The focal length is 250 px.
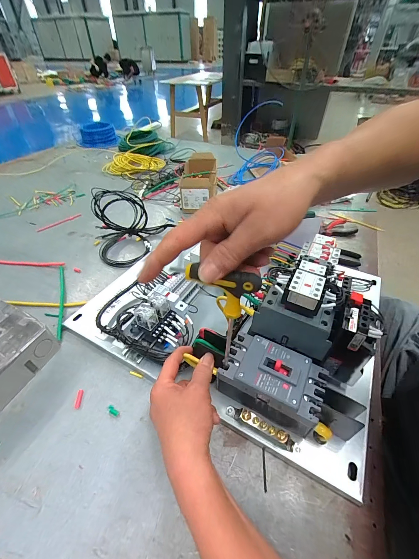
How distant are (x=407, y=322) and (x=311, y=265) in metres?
0.303

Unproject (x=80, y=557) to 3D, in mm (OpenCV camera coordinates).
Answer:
(-136, 291, 265)

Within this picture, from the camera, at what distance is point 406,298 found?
5.498 feet

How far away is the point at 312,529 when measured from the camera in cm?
27.8

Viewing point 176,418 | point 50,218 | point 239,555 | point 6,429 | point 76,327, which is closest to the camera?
point 239,555

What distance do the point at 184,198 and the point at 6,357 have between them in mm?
564

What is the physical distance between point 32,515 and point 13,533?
1.9cm

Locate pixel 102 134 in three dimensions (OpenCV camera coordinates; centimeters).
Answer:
(-54.3, -73.0, 127.7)

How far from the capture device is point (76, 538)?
27.5 cm

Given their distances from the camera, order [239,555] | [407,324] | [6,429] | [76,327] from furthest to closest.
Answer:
[407,324], [76,327], [6,429], [239,555]

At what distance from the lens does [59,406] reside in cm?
37.0

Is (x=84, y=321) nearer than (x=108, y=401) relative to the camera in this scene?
No

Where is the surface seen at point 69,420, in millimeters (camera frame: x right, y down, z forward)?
(-199, 200, 359)

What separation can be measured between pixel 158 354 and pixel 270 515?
0.782 ft

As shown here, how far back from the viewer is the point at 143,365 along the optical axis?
1.313 ft

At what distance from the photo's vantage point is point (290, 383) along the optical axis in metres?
0.312

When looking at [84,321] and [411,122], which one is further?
[84,321]

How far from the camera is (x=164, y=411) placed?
11.17 inches

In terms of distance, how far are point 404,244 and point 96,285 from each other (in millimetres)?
2036

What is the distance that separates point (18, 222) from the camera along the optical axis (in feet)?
2.432

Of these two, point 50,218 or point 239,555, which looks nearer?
point 239,555

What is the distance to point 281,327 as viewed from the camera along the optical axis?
0.358 m

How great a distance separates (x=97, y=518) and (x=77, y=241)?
0.584 m
